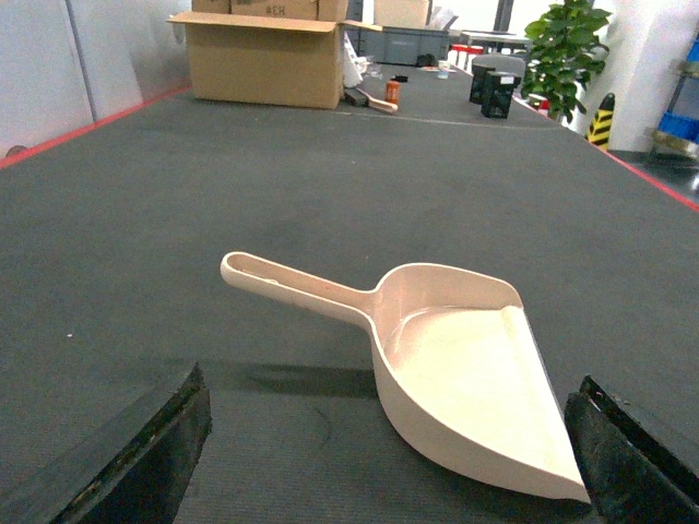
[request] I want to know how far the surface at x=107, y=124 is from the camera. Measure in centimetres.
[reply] 112.5cm from the camera.
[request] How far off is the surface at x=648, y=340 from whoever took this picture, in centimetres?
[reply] The surface at x=648, y=340 sits about 45.6cm away.
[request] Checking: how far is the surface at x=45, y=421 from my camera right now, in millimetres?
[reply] Looks like 328mm.
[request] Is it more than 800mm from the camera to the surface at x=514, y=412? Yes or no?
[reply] no
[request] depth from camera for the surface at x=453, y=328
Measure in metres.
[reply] Roughly 0.445m from the viewpoint.
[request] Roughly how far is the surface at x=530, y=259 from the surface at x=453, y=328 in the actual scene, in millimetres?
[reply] Roughly 229mm.
